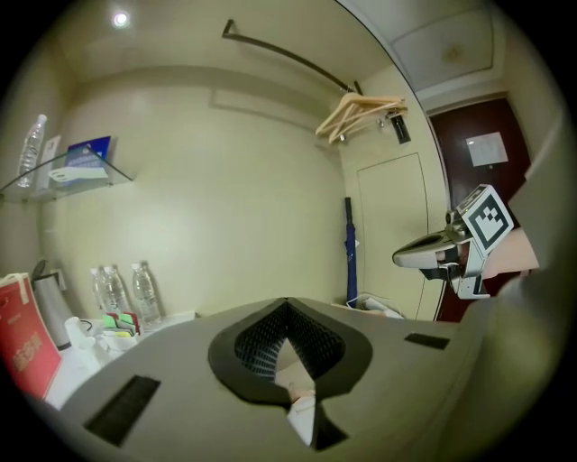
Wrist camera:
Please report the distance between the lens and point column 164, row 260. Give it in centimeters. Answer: 36.3 centimeters
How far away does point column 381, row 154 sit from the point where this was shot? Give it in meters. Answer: 0.614 meters
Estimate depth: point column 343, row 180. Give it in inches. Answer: 33.1 inches
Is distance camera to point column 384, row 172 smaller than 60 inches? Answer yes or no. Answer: Yes
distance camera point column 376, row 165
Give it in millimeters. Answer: 655 millimeters
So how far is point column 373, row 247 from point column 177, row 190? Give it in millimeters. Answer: 996 millimeters
